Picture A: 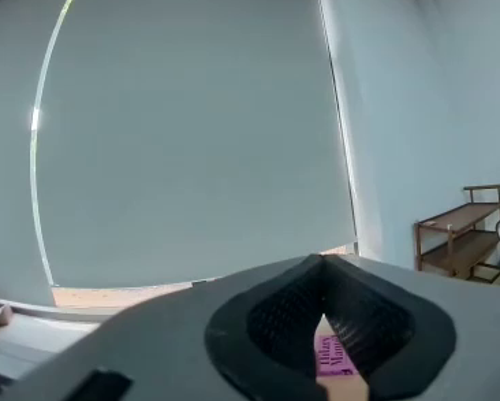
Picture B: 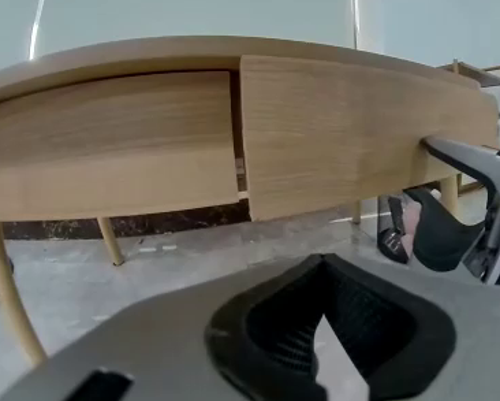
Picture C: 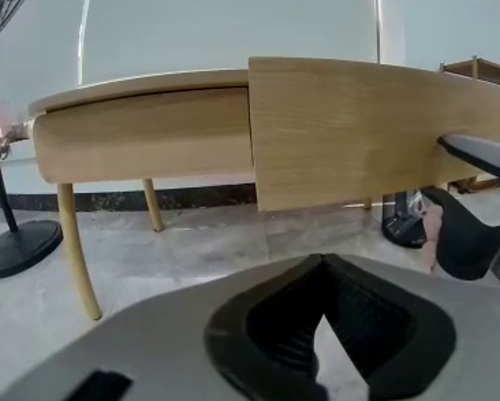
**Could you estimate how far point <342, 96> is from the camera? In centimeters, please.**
~12 cm

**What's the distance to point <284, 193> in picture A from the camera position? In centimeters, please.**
~108 cm

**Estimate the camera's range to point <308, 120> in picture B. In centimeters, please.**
~13 cm

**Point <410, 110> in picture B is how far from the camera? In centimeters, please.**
~14 cm

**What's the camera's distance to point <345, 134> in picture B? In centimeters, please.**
~14 cm

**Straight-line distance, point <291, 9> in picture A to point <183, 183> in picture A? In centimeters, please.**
~127 cm

